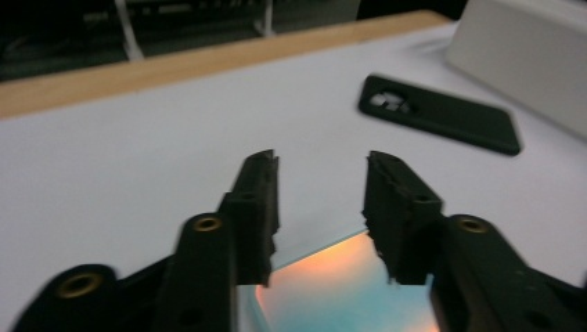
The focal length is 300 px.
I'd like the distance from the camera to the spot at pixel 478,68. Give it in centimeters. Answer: 37.9 centimeters
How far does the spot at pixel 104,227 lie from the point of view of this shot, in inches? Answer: 7.6 inches
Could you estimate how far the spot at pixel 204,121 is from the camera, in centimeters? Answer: 27.6 centimeters
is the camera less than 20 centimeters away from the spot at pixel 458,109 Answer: No
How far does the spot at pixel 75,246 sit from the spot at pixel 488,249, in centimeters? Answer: 21.4 centimeters
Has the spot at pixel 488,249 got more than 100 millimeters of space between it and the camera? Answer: No
